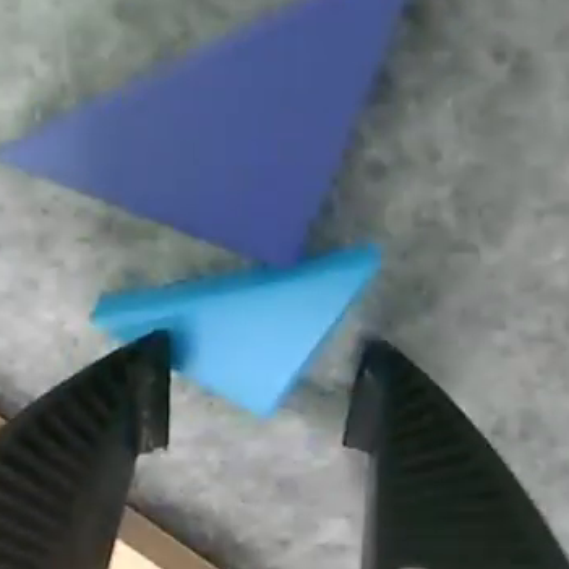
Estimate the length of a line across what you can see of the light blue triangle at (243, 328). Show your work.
Physical size ≈ 2.5 cm
Endpoints: (233, 273), (260, 414)
Apparent size = √((260 − 233)² + (414 − 273)²) = 144 px
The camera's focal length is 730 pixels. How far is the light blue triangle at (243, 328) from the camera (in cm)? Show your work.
Distance from the camera = focal length × physical size / apparent size = 730 × 2.5 / 144 = 12.7 cm
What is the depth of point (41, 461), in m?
0.095
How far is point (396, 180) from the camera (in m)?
0.113
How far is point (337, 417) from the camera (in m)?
0.131
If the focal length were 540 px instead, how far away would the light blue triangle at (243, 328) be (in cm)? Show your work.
Distance from the camera = focal length × physical size / apparent size = 540 × 2.5 / 144 = 9.4 cm
